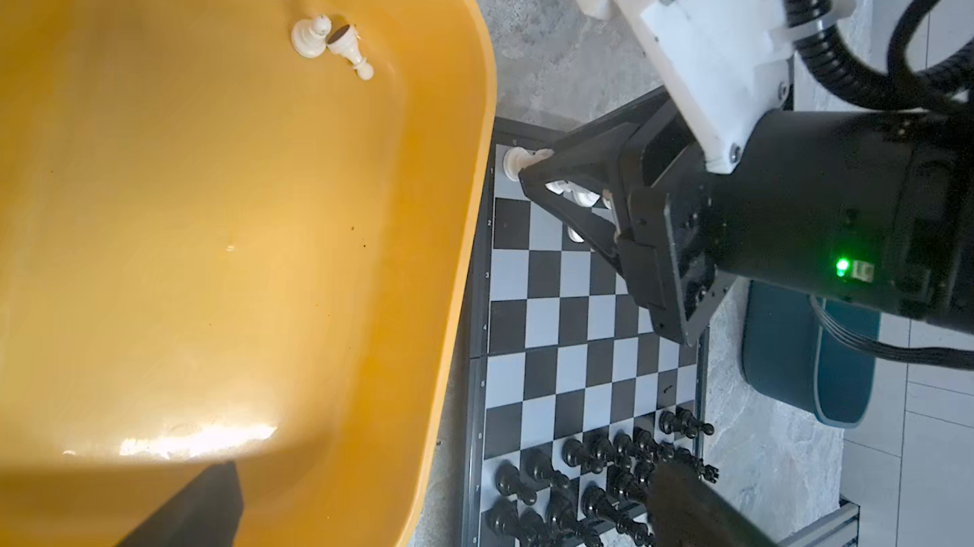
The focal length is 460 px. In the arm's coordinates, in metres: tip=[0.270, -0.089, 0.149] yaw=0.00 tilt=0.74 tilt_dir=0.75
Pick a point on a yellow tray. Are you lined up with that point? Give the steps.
Yellow tray: pixel (161, 264)
Where the gripper would land if lowered straight down: (271, 349)
Error right in the image ≈ -0.044 m
Error up in the image ≈ 0.038 m
Image right, in the arm's axes = (cos(yaw), sin(yaw)) = (cos(0.00), sin(0.00)) = (1.000, 0.000)
Image up, in the arm's axes = (-sin(yaw), cos(yaw)) = (0.000, 1.000)
Move = error right · image right + error up · image up = -0.044 · (1.000, 0.000) + 0.038 · (0.000, 1.000) = (-0.044, 0.038) m
New position = tip + move = (0.270, -0.089) + (-0.044, 0.038) = (0.226, -0.051) m
Distance to move = √((-0.044)² + 0.038²) = 0.058 m
Lined up (within 0.02 m)? 0.058 ≥ 0.02, so no
